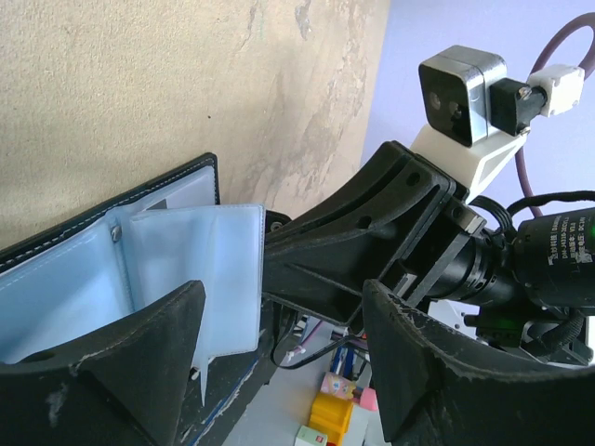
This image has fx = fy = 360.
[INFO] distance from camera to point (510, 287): 24 centimeters.
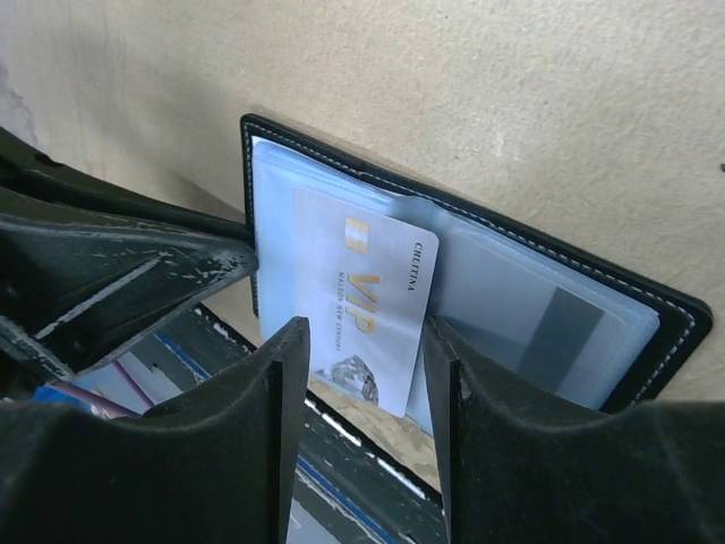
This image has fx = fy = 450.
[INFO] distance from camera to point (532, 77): 10 centimeters.
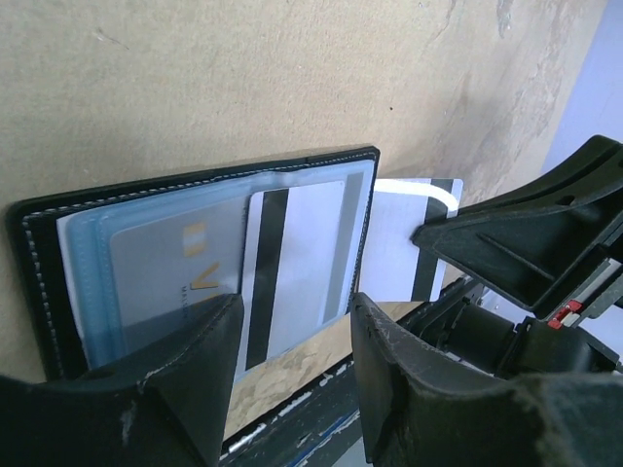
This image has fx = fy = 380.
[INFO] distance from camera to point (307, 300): 19 centimeters.
